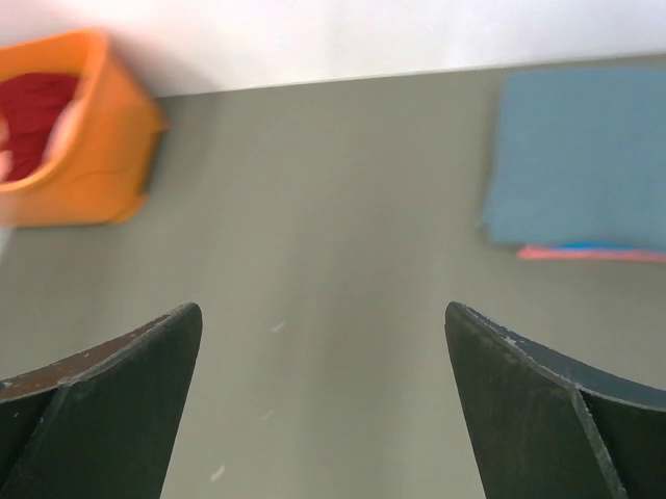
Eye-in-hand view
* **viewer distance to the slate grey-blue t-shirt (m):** 0.465
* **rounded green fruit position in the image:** Not in this picture
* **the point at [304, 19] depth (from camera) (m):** 0.555
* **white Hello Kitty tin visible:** N
